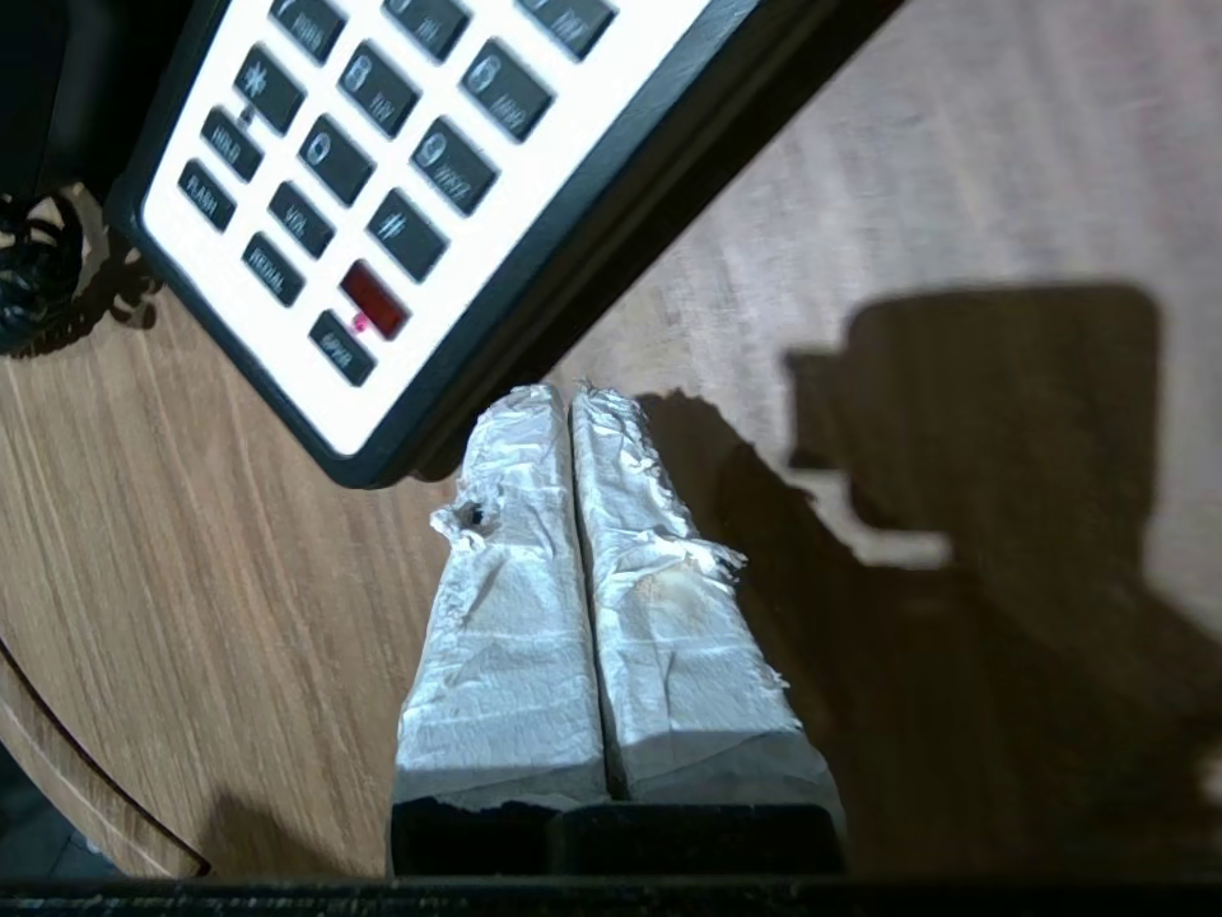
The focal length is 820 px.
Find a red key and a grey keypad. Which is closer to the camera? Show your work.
Red key: pixel (363, 288), depth ~ 15.1 cm
Grey keypad: pixel (516, 99), depth ~ 13.0 cm
Comparison: 13.0 < 15.1
Answer: grey keypad
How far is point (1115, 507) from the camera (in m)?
0.141
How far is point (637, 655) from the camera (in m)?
0.080
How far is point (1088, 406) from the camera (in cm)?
14.0
